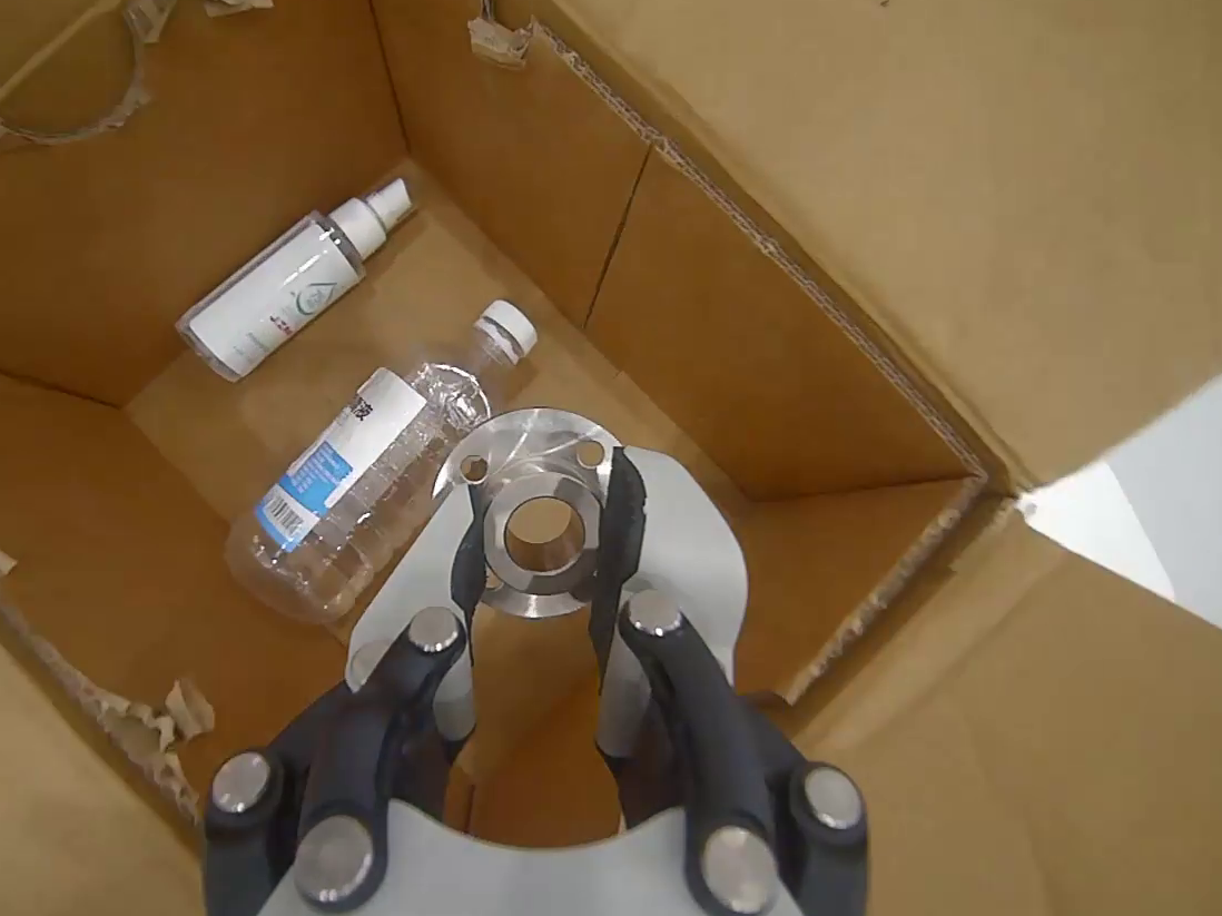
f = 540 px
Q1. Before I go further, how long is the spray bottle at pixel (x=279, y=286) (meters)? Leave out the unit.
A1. 0.139

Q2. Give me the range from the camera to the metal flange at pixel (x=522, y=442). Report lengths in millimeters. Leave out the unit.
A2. 125

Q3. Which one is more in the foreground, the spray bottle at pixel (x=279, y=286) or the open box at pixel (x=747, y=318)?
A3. open box

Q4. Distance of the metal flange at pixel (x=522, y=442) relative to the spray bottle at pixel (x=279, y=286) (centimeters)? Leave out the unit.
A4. 21.3

